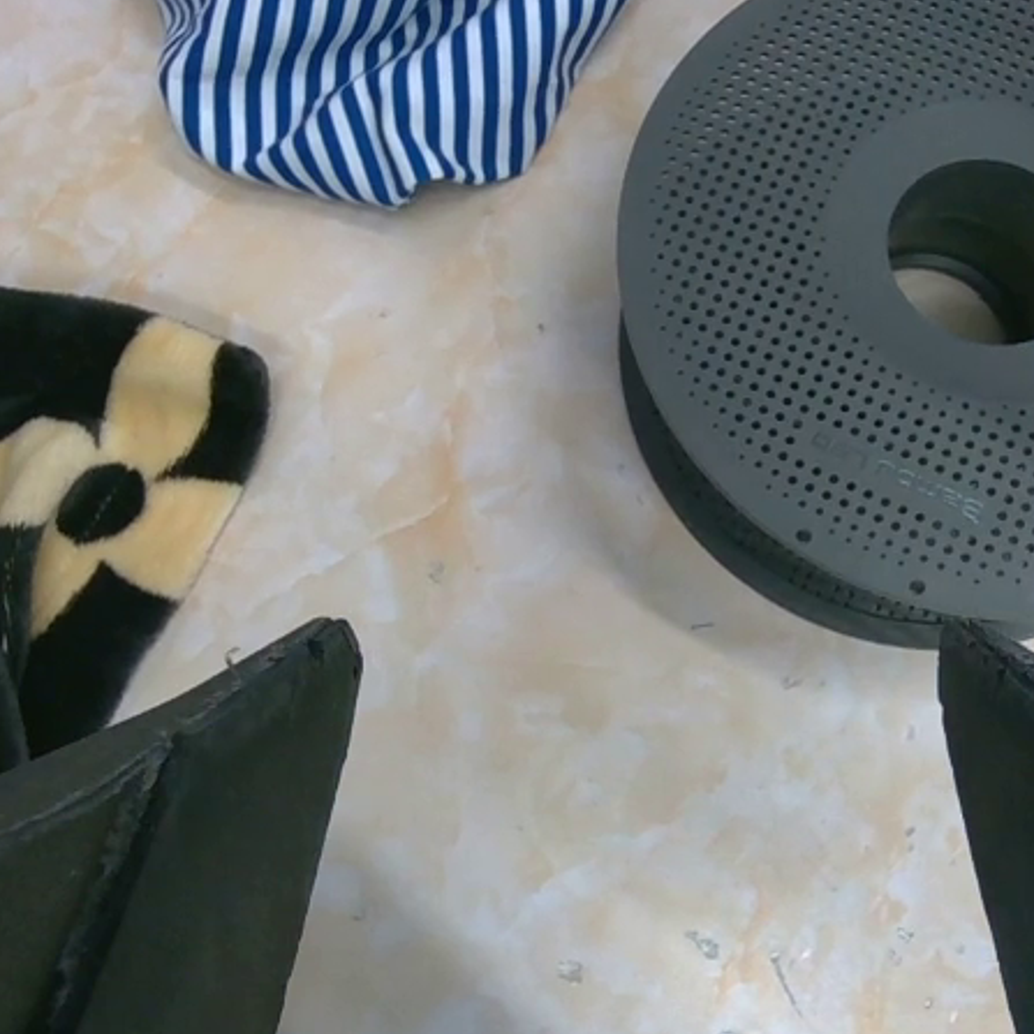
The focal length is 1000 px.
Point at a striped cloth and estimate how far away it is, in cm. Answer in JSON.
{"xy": [366, 79], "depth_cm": 31.6}
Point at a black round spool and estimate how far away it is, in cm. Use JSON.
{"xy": [986, 123], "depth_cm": 27.4}
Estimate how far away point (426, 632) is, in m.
0.30
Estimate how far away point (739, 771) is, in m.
0.30
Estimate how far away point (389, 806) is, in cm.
29.2
